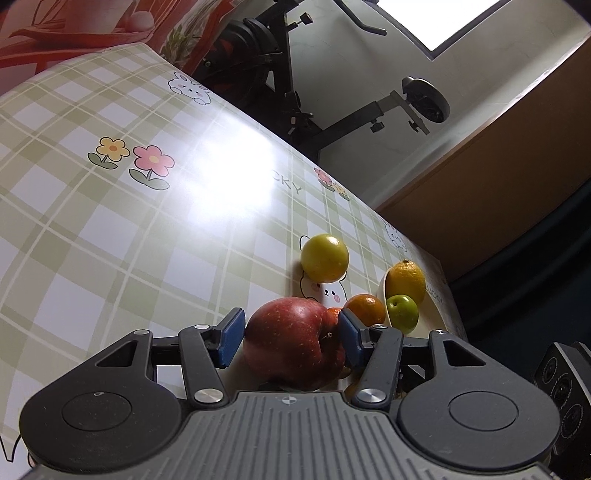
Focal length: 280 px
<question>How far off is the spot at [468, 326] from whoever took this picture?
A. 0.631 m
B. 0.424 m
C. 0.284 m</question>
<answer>A.</answer>
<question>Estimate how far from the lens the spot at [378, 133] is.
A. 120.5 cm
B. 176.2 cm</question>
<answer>A.</answer>
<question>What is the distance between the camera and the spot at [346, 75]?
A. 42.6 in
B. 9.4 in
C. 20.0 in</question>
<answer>A.</answer>
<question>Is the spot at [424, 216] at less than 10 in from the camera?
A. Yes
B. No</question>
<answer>B.</answer>
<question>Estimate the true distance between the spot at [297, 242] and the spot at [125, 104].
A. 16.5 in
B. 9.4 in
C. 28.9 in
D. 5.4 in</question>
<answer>B.</answer>
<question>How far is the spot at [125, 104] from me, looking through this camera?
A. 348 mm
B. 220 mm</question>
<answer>B.</answer>
